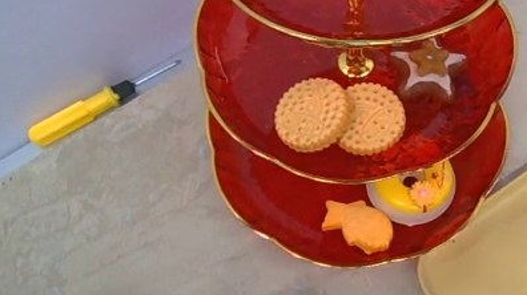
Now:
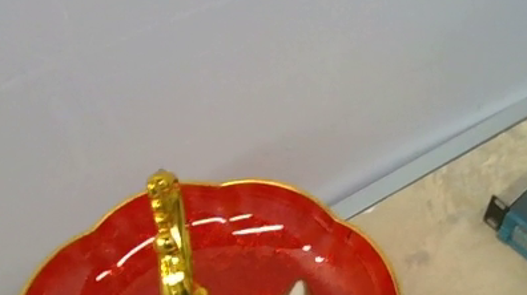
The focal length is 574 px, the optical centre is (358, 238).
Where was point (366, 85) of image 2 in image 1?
out of view
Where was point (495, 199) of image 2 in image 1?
out of view
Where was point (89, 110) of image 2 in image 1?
out of view
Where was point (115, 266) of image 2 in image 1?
out of view
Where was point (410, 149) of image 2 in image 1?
out of view
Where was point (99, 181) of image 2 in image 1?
out of view
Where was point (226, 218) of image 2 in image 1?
out of view
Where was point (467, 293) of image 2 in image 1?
out of view
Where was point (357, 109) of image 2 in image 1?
out of view
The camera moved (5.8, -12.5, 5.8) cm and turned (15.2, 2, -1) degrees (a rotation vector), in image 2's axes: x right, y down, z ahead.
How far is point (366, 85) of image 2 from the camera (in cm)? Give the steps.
Same point in image 1: out of view, so can't triangulate
Depth by eye ≈ 48.6 cm
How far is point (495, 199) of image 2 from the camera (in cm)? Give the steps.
Same point in image 1: out of view, so can't triangulate
Depth by eye ≈ 51.3 cm
